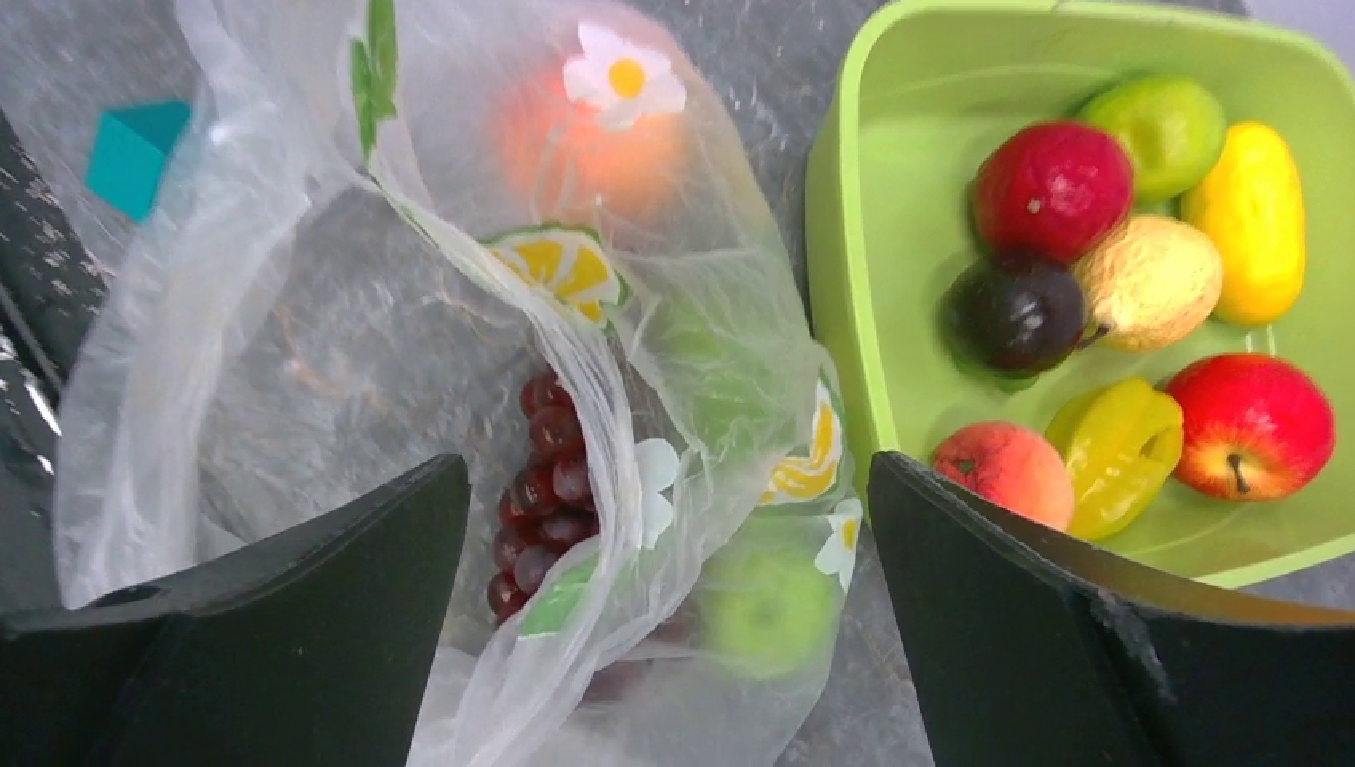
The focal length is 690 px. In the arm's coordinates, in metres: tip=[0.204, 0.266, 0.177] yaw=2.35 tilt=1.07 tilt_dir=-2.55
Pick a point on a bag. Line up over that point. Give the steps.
Bag: pixel (345, 238)
Spot straight below the gripper: (627, 470)
Gap right in the picture ≈ -0.092 m
Gap up in the picture ≈ 0.101 m
Picture right, in the arm's axes = (cos(yaw), sin(yaw)) = (cos(2.35), sin(2.35)) = (-0.703, 0.711)
Picture up, in the arm's axes = (-sin(yaw), cos(yaw)) = (-0.711, -0.703)
Move = gap right × picture right + gap up × picture up = -0.092 × (-0.703, 0.711) + 0.101 × (-0.711, -0.703) = (-0.007, -0.136) m
Target = tip + move = (0.204, 0.266) + (-0.007, -0.136) = (0.197, 0.130) m
Length of the move = √((-0.007)² + (-0.136)²) = 0.136 m
Lined up before moving (within 0.02 m)? 0.136 ≥ 0.02, so no
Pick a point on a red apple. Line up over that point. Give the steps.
Red apple: pixel (1253, 403)
Spot straight below the gripper: (627, 470)
Gap right in the picture ≈ 0.344 m
Gap up in the picture ≈ 0.037 m
Picture right, in the arm's axes = (cos(yaw), sin(yaw)) = (cos(2.35), sin(2.35)) = (-0.703, 0.711)
Picture up, in the arm's axes = (-sin(yaw), cos(yaw)) = (-0.711, -0.703)
Move = gap right × picture right + gap up × picture up = 0.344 × (-0.703, 0.711) + 0.037 × (-0.711, -0.703) = (-0.268, 0.219) m
Target = tip + move = (0.204, 0.266) + (-0.268, 0.219) = (-0.064, 0.485) m
Length of the move = √((-0.268)² + 0.219²) = 0.346 m
Lined up before moving (within 0.02 m)? 0.346 ≥ 0.02, so no
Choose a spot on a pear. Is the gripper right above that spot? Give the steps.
Pear: pixel (1149, 275)
Spot straight below the gripper: (627, 470)
Gap right in the picture ≈ 0.283 m
Gap up in the picture ≈ 0.099 m
Picture right, in the arm's axes = (cos(yaw), sin(yaw)) = (cos(2.35), sin(2.35)) = (-0.703, 0.711)
Picture up, in the arm's axes = (-sin(yaw), cos(yaw)) = (-0.711, -0.703)
Move = gap right × picture right + gap up × picture up = 0.283 × (-0.703, 0.711) + 0.099 × (-0.711, -0.703) = (-0.269, 0.132) m
Target = tip + move = (0.204, 0.266) + (-0.269, 0.132) = (-0.065, 0.398) m
Length of the move = √((-0.269)² + 0.132²) = 0.300 m
Lined up (within 0.02 m)? 0.300 ≥ 0.02, so no
